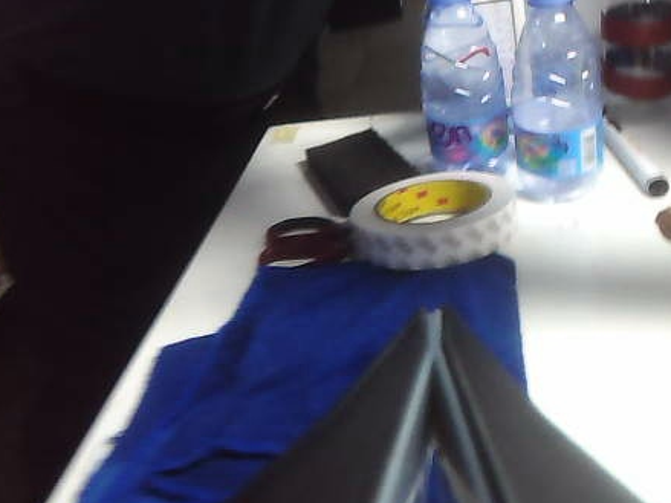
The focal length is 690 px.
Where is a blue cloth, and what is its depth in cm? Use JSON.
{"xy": [234, 393], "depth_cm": 36.3}
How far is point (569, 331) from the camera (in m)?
0.40
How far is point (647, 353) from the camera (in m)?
0.38
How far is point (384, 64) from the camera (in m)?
2.90
